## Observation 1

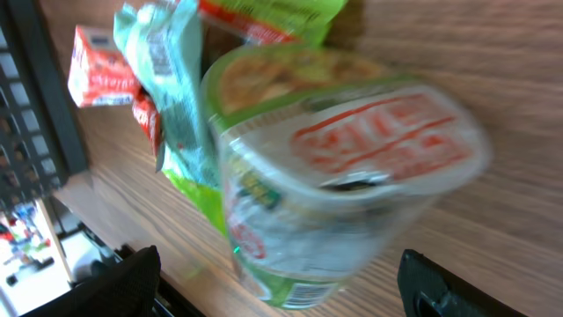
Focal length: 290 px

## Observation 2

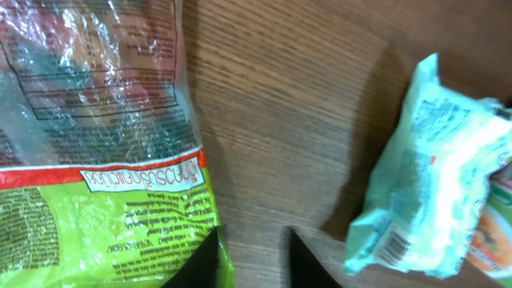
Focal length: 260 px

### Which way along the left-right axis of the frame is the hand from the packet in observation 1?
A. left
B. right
B

